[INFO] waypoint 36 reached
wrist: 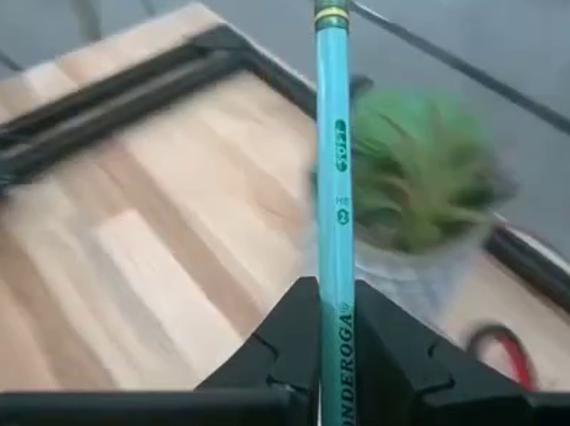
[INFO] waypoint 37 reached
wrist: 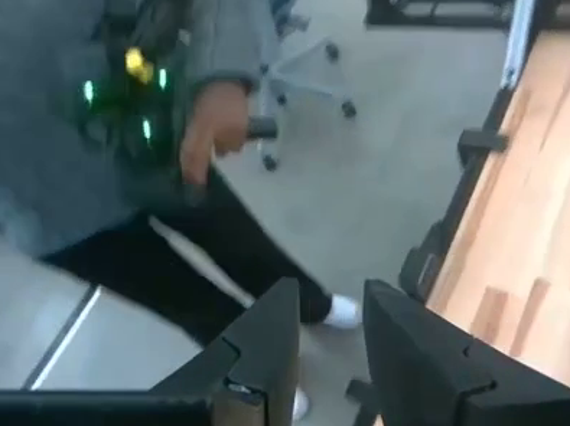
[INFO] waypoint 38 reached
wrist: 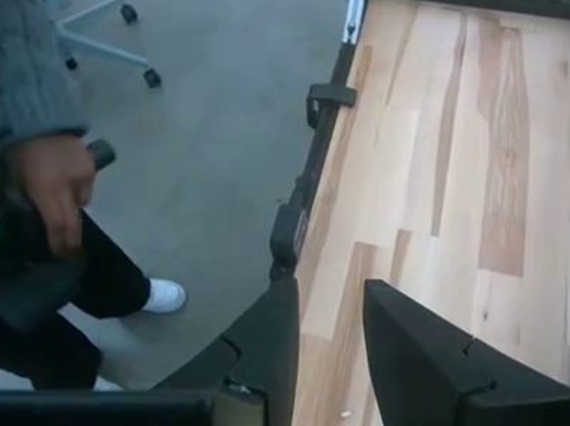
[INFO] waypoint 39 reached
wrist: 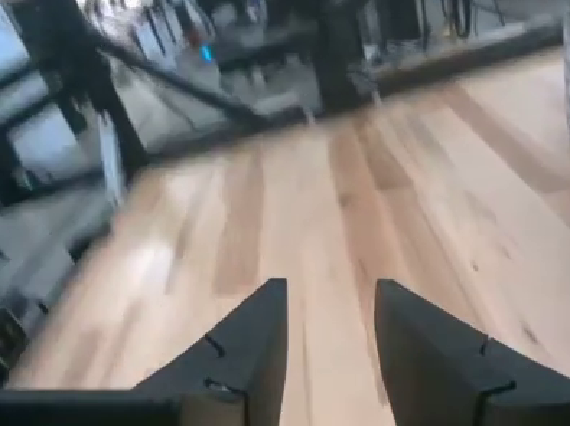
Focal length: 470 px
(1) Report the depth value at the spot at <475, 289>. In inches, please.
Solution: Its depth is about 13.4 inches.
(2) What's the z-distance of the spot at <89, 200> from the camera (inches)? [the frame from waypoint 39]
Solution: Its depth is about 30.3 inches.
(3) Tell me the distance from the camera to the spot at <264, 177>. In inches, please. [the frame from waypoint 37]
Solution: The depth is 76.3 inches.
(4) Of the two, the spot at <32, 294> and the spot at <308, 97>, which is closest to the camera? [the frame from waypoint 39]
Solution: Going with the spot at <32, 294>.
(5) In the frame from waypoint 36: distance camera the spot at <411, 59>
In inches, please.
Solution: Maybe 79.7 inches.
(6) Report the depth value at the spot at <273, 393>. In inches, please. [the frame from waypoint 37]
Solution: I'd estimate 2.5 inches.
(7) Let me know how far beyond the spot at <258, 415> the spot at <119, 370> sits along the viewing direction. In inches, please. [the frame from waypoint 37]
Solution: About 66.3 inches further away.
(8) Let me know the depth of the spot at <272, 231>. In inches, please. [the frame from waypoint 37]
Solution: That's 70.1 inches.
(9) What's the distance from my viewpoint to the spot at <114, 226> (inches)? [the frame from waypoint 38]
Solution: It's 59.1 inches away.
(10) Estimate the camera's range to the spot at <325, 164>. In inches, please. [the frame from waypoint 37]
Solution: It's about 72.6 inches away.
